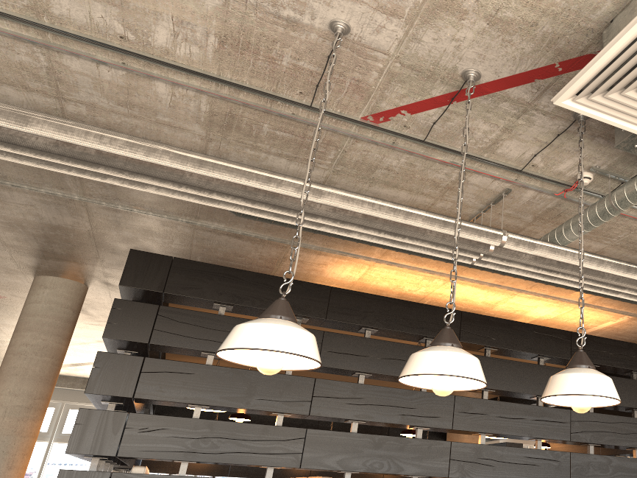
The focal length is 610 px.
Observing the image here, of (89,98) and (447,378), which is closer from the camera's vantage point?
(447,378)

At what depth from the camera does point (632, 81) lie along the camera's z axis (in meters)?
2.30

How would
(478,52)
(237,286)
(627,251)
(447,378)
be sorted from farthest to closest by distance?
1. (237,286)
2. (627,251)
3. (478,52)
4. (447,378)

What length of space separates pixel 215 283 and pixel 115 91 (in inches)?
72.8

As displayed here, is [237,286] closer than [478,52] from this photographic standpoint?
No

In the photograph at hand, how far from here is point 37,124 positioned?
3565 millimetres

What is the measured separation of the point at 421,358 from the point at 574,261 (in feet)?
7.00

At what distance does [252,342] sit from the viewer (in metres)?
2.21

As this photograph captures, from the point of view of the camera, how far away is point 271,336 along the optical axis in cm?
222

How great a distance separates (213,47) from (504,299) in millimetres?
4122

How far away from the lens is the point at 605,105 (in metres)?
2.39

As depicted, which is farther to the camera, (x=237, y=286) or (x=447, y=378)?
(x=237, y=286)

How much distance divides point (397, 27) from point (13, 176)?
3.44 m

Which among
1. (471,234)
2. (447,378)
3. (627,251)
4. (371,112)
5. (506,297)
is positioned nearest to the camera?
(447,378)

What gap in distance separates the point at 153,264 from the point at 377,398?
6.62ft

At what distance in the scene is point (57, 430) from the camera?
14.8 m

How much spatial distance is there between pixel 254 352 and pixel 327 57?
4.91 ft

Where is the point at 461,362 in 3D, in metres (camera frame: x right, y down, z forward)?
(0.53, 0.48, 2.32)

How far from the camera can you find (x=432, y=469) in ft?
16.6

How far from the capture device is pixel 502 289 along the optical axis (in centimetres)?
589

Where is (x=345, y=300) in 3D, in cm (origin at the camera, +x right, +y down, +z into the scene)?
(23, 52, 542)

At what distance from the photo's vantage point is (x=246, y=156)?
14.1 ft

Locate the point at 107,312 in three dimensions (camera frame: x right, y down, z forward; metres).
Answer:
(-2.53, 0.93, 8.93)
